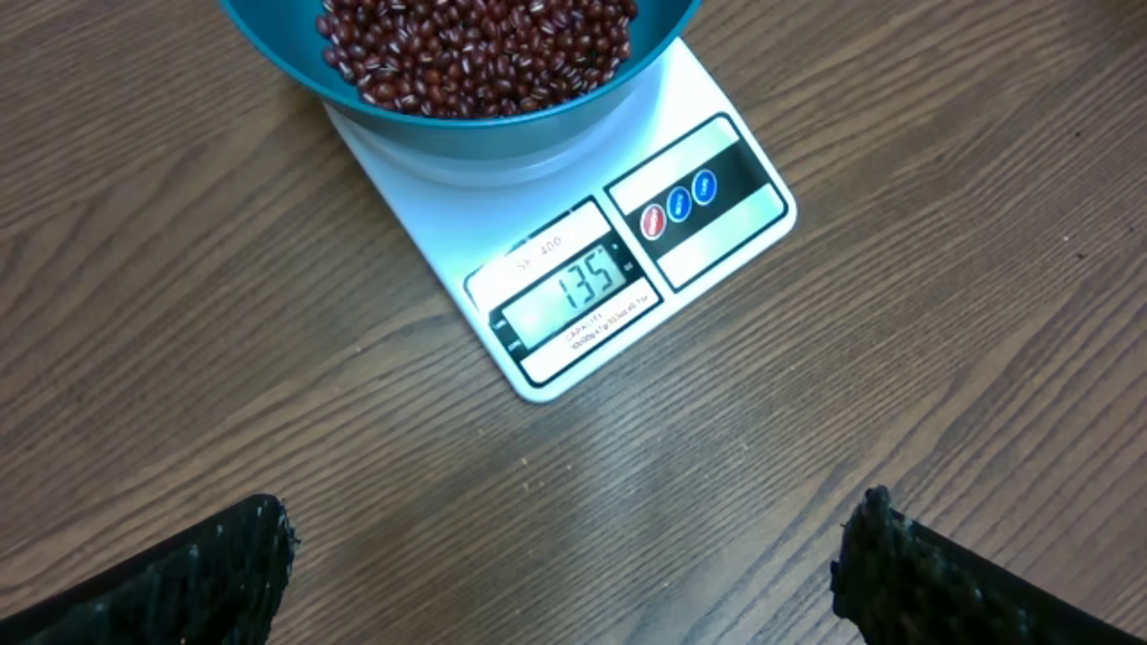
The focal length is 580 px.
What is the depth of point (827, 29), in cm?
29.6
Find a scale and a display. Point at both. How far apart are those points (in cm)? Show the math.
Scale: pixel (579, 235), depth ≈ 24.9 cm
Display: pixel (567, 294), depth ≈ 24.7 cm
Gap in the image plane ≈ 2.6 cm
Depth gap = 24.9 - 24.7 = 0.2 cm
Distance = √(gap in the image plane² + depth gap²) = √(2.6² + 0.2²) = 2.6 cm
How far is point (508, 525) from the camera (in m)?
0.248
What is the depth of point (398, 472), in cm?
24.8
